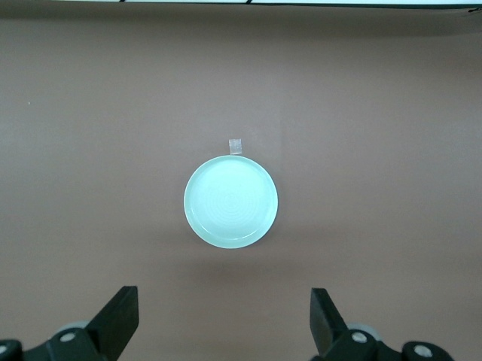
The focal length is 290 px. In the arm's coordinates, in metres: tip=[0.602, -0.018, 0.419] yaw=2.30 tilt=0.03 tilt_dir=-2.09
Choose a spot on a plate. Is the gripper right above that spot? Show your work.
Plate: pixel (230, 195)
Going straight down, the gripper lands at: (240, 201)
Gap right in the image ≈ -0.021 m
Gap up in the image ≈ 0.012 m
Image right, in the arm's axes = (cos(yaw), sin(yaw)) = (cos(2.30), sin(2.30)) = (-0.666, 0.746)
Image up, in the arm's axes = (-sin(yaw), cos(yaw)) = (-0.746, -0.666)
Move = gap right · image right + gap up · image up = -0.021 · (-0.666, 0.746) + 0.012 · (-0.746, -0.666) = (0.005, -0.024) m
New position = tip + move = (0.602, -0.018) + (0.005, -0.024) = (0.607, -0.042) m
Distance to move = √(0.005² + (-0.024)²) = 0.025 m
Lined up (within 0.02 m)? 0.025 ≥ 0.02, so no
